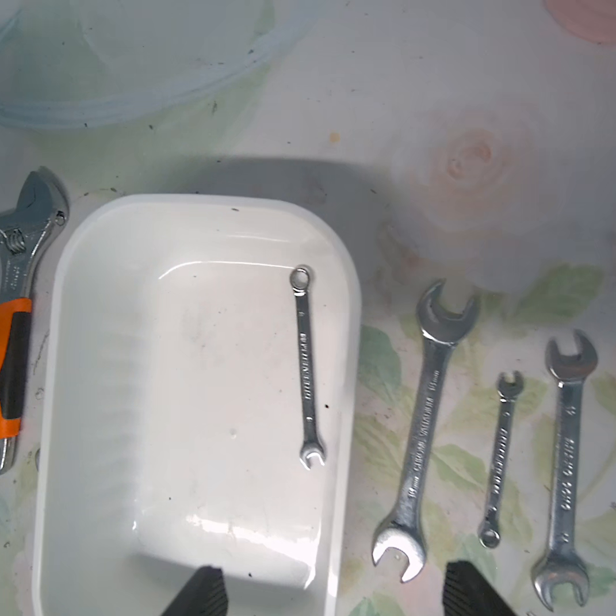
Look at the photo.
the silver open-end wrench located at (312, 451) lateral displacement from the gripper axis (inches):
left: 0.3
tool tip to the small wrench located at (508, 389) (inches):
7.2
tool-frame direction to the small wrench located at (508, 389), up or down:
down
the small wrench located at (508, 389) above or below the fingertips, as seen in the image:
above
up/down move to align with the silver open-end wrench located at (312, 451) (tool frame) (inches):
down: 3.1
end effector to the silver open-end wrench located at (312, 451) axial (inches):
5.4
